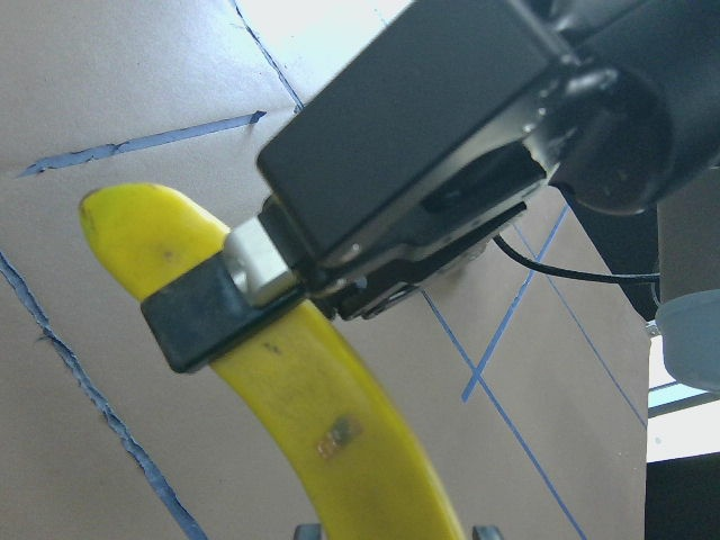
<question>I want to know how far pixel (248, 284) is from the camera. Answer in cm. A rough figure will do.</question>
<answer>Around 13 cm</answer>
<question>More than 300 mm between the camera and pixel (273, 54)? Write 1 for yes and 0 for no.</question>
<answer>1</answer>
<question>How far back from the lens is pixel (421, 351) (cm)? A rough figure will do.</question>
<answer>Around 59 cm</answer>
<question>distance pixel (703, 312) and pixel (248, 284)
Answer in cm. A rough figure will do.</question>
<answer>Around 24 cm</answer>
